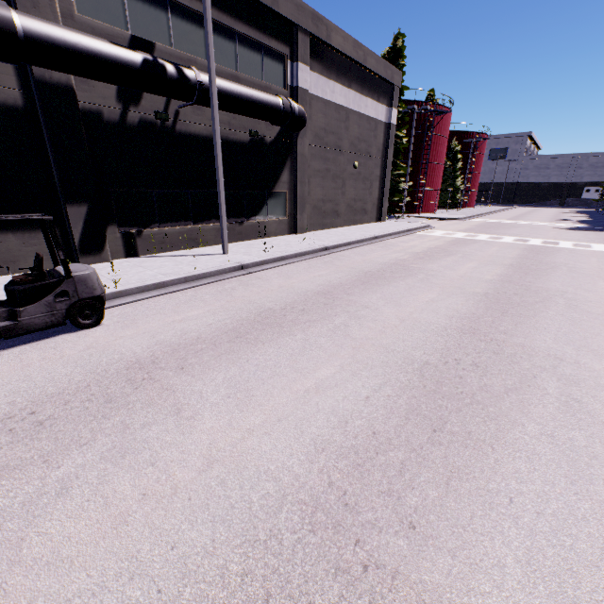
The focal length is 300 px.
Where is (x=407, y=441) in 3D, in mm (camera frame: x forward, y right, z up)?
(3488, 1215, -1608)

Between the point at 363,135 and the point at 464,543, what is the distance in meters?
23.6

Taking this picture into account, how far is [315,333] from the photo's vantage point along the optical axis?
6102mm

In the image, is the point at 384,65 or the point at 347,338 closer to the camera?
the point at 347,338

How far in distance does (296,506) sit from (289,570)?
499 mm

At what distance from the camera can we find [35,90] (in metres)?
8.37

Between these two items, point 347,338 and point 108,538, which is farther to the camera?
point 347,338

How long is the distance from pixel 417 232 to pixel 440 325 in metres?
16.9

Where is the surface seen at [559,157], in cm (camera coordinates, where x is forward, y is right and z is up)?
(6688, 5695, 3208)

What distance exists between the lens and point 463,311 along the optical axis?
7.30m

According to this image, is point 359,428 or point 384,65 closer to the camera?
point 359,428

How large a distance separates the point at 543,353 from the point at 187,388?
20.0ft

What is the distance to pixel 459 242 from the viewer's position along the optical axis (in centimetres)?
1769

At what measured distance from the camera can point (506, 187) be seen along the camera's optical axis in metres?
75.1

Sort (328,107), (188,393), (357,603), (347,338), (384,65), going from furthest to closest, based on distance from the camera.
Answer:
(384,65), (328,107), (347,338), (188,393), (357,603)

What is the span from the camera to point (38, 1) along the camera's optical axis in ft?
26.2

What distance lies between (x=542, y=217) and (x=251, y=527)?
46945 mm

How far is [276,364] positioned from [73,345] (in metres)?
3.79

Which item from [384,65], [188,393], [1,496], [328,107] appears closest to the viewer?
[1,496]

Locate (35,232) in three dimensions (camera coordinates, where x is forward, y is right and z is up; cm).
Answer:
(920, -812, 211)

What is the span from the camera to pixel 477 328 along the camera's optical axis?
6.39m

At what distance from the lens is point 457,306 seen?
7664 mm

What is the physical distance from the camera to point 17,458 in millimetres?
3211
